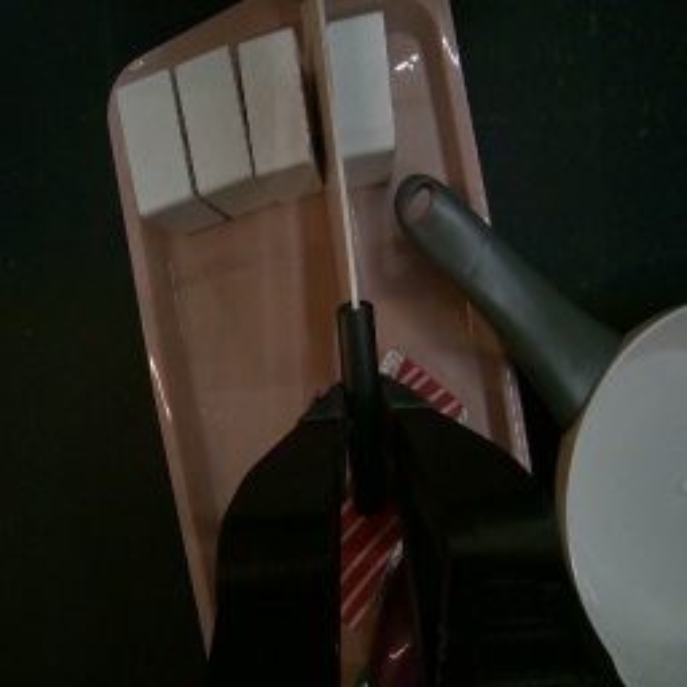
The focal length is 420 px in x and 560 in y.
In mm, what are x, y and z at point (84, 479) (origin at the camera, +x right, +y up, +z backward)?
(-122, -48, -196)

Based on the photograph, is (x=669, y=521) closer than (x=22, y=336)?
Yes

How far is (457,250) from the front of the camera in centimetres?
14.8

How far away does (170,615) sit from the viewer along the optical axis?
19.2 cm

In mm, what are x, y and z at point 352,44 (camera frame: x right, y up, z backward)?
(2, 78, -146)

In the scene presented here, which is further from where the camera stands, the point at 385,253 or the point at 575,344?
the point at 385,253

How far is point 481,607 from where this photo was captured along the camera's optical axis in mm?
69

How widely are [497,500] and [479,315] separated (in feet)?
0.292

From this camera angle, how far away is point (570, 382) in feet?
0.485

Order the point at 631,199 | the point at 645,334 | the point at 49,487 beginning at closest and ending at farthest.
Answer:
the point at 645,334
the point at 631,199
the point at 49,487

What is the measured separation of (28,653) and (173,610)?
0.240 ft

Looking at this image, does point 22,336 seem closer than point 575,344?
No

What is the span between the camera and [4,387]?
0.199 metres

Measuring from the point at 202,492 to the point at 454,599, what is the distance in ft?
0.455

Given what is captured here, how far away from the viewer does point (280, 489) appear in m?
0.081

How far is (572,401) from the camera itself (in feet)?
0.487

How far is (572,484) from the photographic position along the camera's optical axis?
152 mm

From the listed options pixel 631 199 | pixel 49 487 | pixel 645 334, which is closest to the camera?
pixel 645 334

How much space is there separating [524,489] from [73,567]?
20.9cm

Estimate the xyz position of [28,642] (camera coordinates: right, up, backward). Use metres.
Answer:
(-0.150, -0.106, -0.197)

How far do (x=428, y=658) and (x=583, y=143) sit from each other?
156 mm

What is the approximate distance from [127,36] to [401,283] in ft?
0.508

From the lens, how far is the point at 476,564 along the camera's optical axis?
7.0 cm
